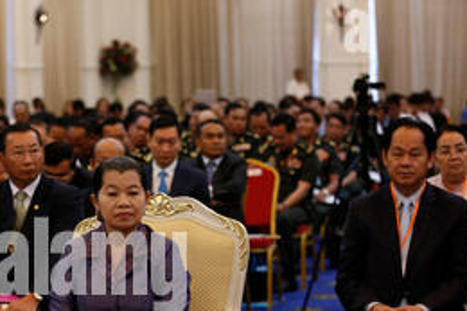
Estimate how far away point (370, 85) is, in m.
7.375
